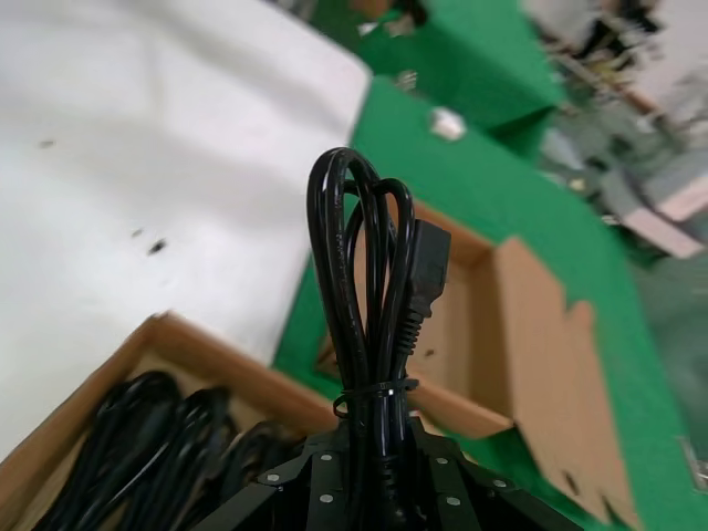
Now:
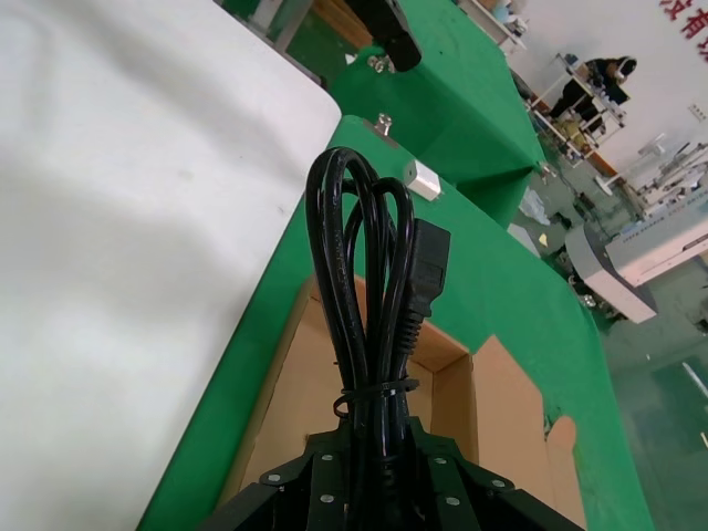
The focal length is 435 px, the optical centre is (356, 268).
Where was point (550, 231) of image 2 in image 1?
[583, 176]
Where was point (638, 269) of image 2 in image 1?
[680, 203]
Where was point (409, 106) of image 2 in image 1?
[429, 63]
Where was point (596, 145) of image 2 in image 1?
[629, 82]
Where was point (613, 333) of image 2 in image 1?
[656, 271]
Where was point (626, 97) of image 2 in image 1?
[657, 28]
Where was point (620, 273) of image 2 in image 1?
[660, 209]
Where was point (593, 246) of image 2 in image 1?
[631, 185]
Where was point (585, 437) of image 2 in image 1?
[605, 324]
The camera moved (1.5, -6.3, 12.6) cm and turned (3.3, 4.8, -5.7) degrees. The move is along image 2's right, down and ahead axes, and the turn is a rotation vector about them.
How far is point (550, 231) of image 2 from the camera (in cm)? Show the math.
Same point in image 1: (583, 176)
Lens distortion: small
With the camera's turn undone = (583, 176) rotated by (-3.3, -4.8, 5.7) degrees = (543, 225)
Parallax in x = 543 - 550 = -7 px, too small to triangulate
Depth ~ 344.7 cm
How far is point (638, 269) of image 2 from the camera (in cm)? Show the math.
Same point in image 1: (680, 203)
Lens distortion: small
With the camera's turn undone = (680, 203) rotated by (-3.3, -4.8, 5.7) degrees = (629, 260)
Parallax in x = 629 - 638 = -9 px, too small to triangulate
Depth ~ 282.7 cm
